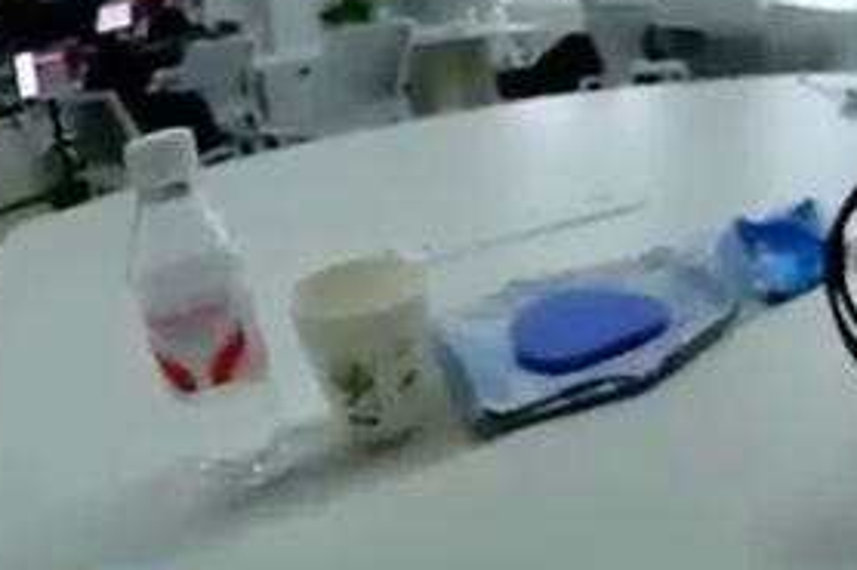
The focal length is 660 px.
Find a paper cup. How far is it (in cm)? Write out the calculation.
Position in the image: (374, 405)
Opposite edges: (355, 260), (374, 444)
Span in pixels = sqrt((374 - 355)^2 + (444 - 260)^2) = 185 px
True span: about 9.8 cm
Depth = focal length * true span / span in pixels = 660 * 9.8 / 185 = 35.0 cm
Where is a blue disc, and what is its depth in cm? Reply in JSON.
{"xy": [565, 331], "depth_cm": 40.5}
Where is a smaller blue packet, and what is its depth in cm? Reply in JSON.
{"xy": [772, 254], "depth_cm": 49.1}
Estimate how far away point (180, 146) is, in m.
0.248
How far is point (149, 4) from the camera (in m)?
4.721
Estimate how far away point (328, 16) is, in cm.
340.6
